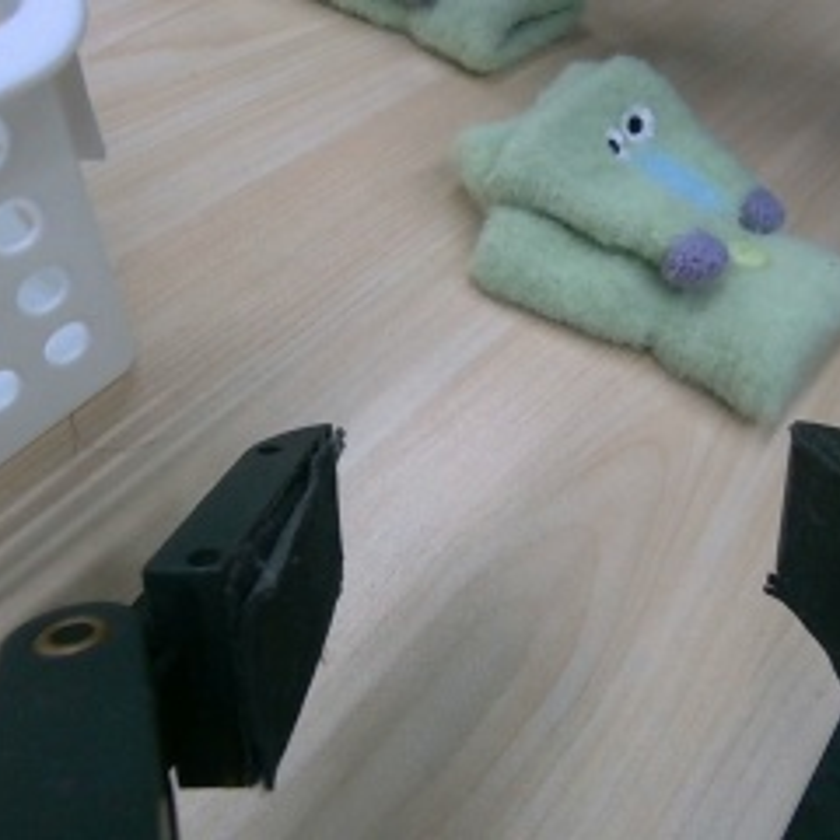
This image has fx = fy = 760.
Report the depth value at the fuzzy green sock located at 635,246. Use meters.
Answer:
0.188
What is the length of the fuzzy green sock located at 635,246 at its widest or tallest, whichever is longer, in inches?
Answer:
3.9
